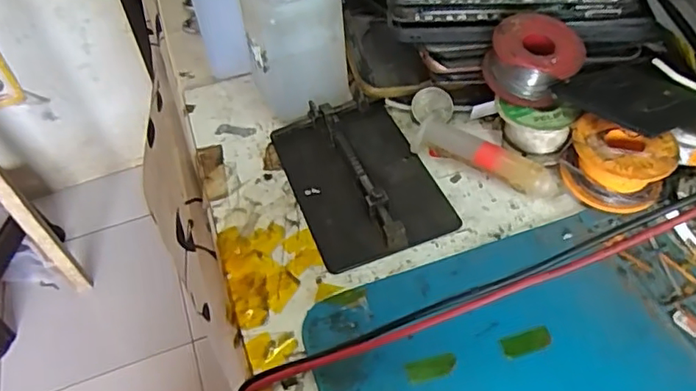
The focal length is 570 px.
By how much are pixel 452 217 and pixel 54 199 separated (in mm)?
1620

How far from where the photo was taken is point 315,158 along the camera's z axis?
0.355 m

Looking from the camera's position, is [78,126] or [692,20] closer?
[692,20]

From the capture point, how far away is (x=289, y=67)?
0.356m

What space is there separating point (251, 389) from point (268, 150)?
15.6cm

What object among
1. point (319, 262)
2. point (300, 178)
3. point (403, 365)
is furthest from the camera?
point (300, 178)

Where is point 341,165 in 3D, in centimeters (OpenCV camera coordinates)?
(-0.4, -1.8, 34.7)

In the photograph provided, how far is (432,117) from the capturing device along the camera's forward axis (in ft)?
1.146

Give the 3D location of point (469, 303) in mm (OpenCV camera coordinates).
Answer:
(52, 46, 245)

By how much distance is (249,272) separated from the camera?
0.305m

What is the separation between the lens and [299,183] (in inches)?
13.52

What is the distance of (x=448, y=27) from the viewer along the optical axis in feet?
1.192

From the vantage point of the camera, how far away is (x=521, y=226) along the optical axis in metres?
0.316

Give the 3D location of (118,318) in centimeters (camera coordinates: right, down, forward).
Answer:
(-60.1, 32.1, 147.9)

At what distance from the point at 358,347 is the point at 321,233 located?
0.086 metres

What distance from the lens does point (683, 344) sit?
0.267 metres

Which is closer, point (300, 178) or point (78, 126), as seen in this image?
point (300, 178)

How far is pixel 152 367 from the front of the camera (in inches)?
49.50

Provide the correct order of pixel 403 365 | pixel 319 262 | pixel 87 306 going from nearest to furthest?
pixel 403 365 → pixel 319 262 → pixel 87 306

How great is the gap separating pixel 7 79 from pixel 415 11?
136.9cm

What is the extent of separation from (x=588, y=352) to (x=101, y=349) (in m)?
1.455

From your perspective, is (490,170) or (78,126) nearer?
(490,170)

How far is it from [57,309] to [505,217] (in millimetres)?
1456
